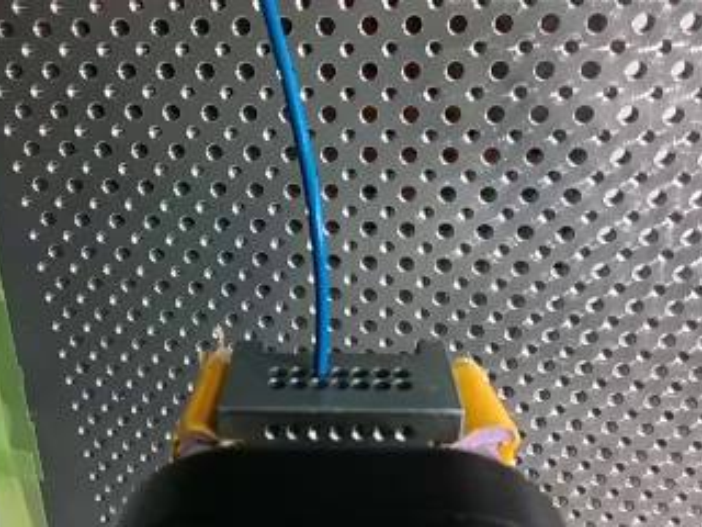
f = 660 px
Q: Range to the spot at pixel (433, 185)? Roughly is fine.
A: 13 inches
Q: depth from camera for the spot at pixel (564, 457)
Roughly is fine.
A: 16 inches
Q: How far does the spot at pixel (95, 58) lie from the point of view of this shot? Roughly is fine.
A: 13 inches
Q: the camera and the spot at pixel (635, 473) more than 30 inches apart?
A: no
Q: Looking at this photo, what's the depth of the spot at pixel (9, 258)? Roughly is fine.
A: 15 inches
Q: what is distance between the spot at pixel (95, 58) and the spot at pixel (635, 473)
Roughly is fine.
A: 15 inches
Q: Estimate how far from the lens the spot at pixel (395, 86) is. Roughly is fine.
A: 13 inches
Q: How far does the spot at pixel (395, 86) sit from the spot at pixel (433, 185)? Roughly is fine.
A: 2 inches
